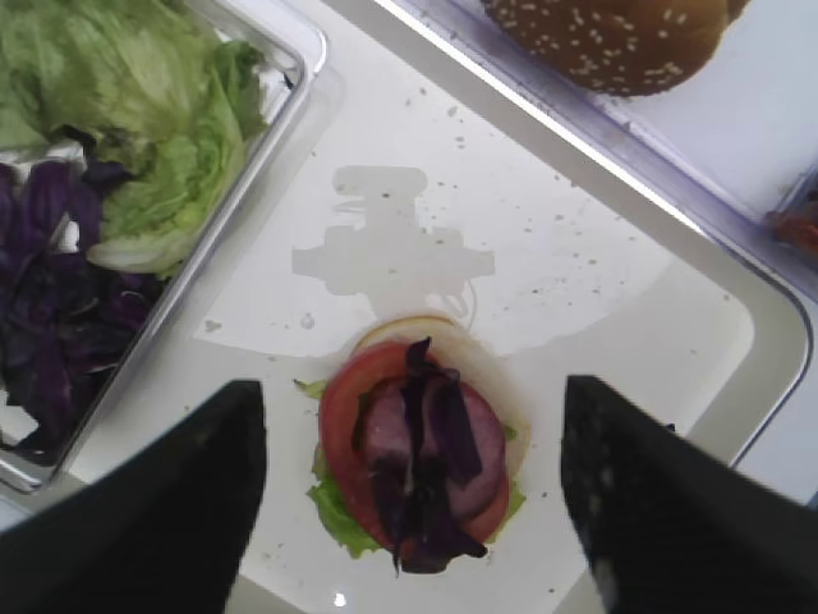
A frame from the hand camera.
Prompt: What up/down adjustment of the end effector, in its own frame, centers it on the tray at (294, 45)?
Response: You'd move 6.6 centimeters up.

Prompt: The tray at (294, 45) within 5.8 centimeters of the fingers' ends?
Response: nope

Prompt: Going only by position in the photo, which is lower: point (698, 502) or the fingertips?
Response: Point (698, 502) is lower in the photo.

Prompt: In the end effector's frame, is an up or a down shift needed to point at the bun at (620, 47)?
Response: You'd move up.

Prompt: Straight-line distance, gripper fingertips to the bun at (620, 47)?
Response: roughly 13.8 centimeters

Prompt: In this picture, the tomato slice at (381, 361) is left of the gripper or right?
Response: Left, no doubt.

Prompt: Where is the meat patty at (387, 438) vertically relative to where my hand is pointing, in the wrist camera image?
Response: I'd say 7.4 centimeters down.

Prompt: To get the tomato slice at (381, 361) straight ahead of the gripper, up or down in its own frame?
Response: Shift down.

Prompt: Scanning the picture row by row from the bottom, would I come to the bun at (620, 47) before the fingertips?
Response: Nope.

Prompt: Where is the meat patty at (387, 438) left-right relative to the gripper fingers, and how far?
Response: I'd say 0.9 centimeters to the left.

